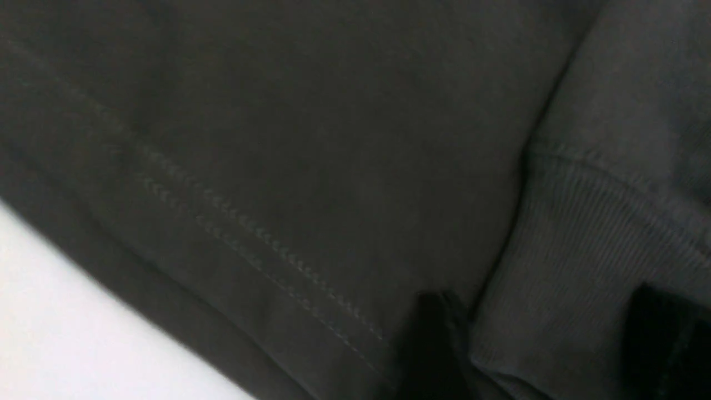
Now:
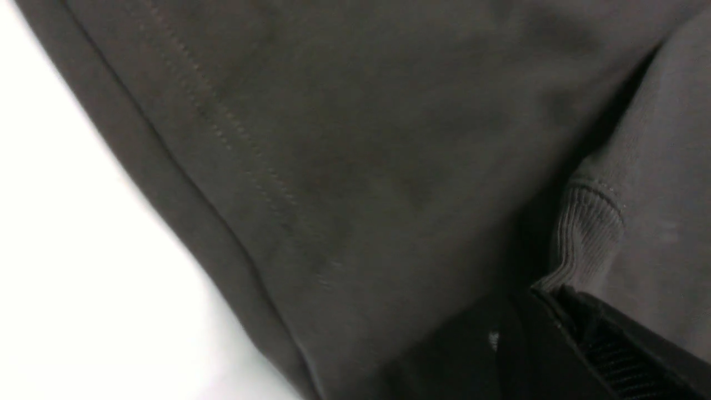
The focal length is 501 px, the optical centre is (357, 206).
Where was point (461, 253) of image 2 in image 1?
[514, 240]
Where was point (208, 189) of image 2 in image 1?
[181, 259]
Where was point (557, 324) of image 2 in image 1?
on the gripper
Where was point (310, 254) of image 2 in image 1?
[324, 299]
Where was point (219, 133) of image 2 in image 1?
[171, 189]
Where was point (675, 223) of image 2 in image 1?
out of view
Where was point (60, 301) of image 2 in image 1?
out of view
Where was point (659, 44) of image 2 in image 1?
out of view
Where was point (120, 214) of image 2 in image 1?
[98, 316]
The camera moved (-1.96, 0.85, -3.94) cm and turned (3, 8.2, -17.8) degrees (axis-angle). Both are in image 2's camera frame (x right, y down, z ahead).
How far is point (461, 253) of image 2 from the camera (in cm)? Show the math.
Match in image 1: (514, 240)
Lens distortion: small
Corrected for the turn = (514, 240) rotated by (-3, -8.2, 17.8) degrees = (419, 299)
Shift in y = 299 - 253 = 46 px
Pixels from centre = 299 - 206 = 93 px
Depth = (focal length · move down - pixels from centre · move ahead) / shift = (501 · 0.85 - 93 · (-3.94)) / 46 = (425.85 - (-366.42)) / 46 = 792.27 / 46 = 17.2 cm
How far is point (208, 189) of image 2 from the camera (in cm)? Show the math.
Match in image 1: (181, 259)
Lens distortion: small
Corrected for the turn = (181, 259) rotated by (-3, -8.2, 17.8) degrees = (83, 218)
Shift in x = 83 - 208 = -125 px
Pixels from centre = 83 - 357 = -274 px
Depth = (focal length · move right - pixels from centre · move ahead) / shift = (501 · (-1.96) - (-274) · (-3.94)) / (-125) = (-981.96 - 1079.56) / (-125) = -2061.52 / (-125) = 16.5 cm
